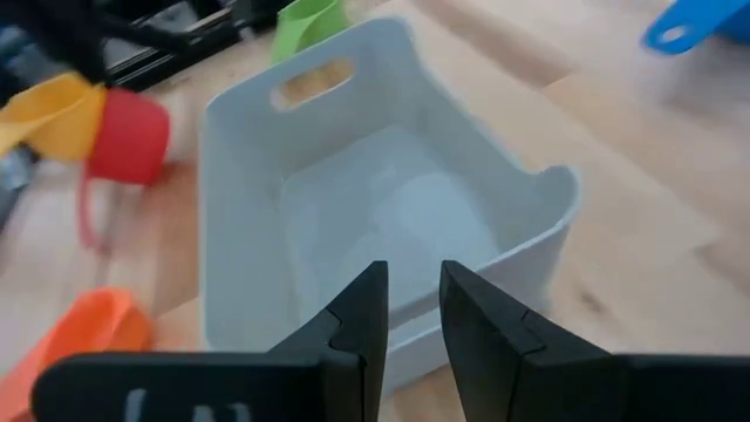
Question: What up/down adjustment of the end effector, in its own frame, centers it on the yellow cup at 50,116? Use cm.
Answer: up 2.6 centimeters

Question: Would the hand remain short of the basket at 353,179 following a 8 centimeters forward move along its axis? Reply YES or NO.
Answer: YES

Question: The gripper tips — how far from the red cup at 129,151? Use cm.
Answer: 32.5 centimeters

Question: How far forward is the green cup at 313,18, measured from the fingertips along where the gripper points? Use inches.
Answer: 13.6 inches

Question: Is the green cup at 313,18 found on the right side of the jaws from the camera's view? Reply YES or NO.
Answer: NO

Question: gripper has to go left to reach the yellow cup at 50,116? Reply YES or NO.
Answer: YES

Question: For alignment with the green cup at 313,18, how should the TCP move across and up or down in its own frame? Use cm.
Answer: left 8.4 centimeters, then up 11.0 centimeters

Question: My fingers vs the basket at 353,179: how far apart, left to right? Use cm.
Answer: left 3.2 centimeters

